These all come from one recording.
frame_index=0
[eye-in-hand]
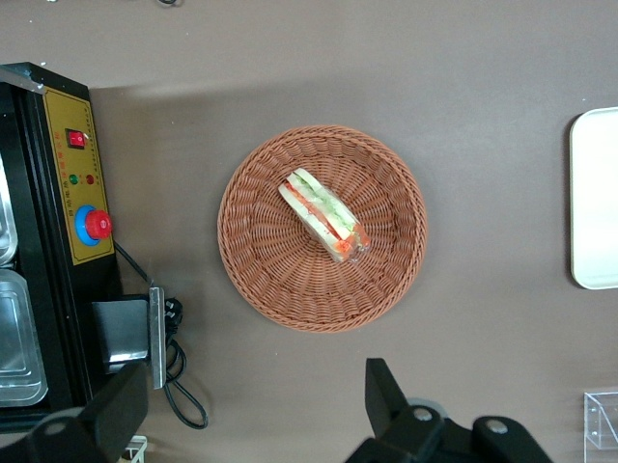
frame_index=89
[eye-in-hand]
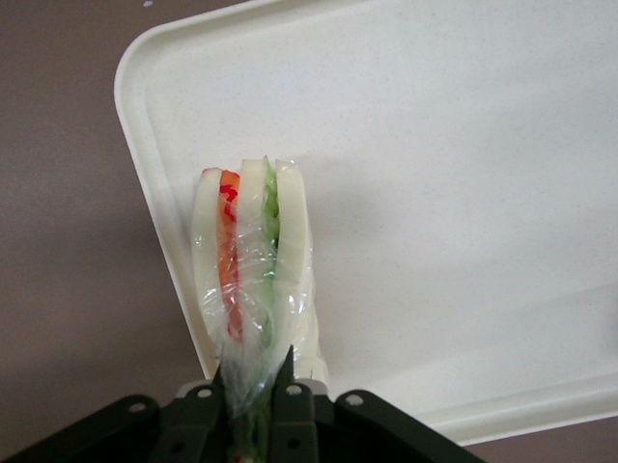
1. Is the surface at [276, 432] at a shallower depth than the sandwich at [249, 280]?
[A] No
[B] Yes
B
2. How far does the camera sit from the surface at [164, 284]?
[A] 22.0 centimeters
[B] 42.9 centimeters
A
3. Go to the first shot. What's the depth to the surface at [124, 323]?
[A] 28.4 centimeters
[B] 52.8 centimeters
B
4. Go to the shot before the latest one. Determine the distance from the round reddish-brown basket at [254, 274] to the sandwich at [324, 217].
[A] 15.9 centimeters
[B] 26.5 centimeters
A
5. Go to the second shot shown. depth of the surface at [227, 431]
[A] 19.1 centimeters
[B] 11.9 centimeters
B
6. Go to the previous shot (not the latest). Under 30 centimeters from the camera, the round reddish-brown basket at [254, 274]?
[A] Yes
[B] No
B
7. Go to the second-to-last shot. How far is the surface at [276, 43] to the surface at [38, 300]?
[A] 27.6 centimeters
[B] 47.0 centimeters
B
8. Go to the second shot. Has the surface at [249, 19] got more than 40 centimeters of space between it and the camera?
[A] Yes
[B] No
B
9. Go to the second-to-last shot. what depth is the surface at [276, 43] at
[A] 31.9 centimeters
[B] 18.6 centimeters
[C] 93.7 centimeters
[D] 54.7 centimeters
D
